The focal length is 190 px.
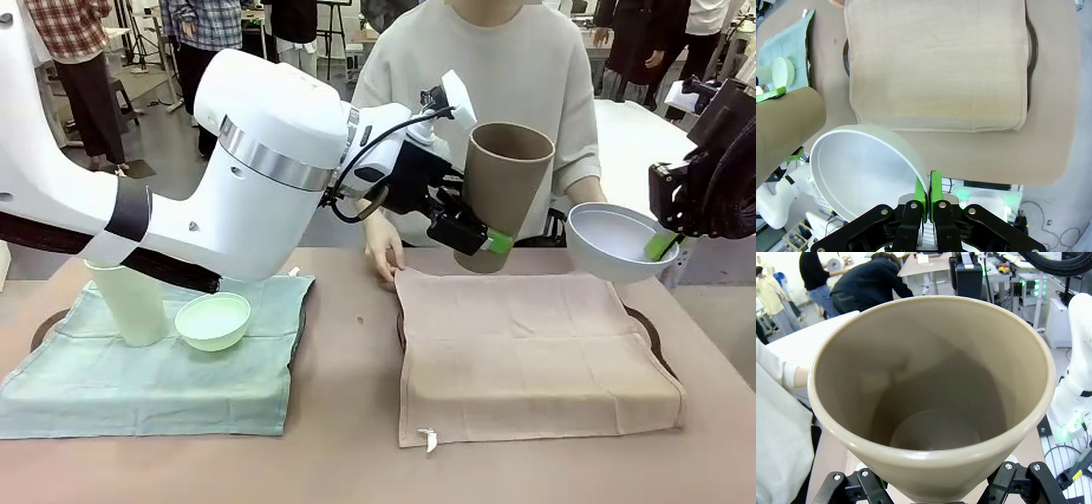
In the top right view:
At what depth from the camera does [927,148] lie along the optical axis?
452 millimetres

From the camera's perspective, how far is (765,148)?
0.131 metres

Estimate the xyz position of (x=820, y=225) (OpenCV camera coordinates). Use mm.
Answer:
(-648, 598, 956)

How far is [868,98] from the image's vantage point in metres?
0.444

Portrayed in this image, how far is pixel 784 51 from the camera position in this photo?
51.0 centimetres

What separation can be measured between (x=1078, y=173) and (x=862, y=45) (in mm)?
1663

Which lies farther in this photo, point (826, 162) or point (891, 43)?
point (891, 43)

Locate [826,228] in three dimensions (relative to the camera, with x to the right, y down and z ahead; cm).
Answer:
(-57.8, 57.7, 91.1)

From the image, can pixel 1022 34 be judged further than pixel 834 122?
No

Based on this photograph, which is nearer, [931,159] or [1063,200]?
[931,159]

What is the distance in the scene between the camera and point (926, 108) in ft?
1.339

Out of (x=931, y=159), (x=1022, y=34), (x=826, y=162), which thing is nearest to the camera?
(x=826, y=162)

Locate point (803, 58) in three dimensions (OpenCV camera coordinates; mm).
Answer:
(-381, -224, 483)

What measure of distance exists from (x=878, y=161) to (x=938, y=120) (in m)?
0.263

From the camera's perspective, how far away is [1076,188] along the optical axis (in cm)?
118.7

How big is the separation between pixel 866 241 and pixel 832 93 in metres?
0.497

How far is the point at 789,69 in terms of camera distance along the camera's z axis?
1.531 feet

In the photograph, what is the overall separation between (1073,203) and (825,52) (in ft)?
6.491

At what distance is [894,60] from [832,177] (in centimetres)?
31.0

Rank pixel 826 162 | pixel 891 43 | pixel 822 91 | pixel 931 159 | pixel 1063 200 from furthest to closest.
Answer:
pixel 1063 200
pixel 822 91
pixel 931 159
pixel 891 43
pixel 826 162

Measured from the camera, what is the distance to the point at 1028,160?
0.381 metres

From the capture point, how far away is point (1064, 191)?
123.1 centimetres

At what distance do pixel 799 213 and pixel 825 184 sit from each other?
380.4 cm
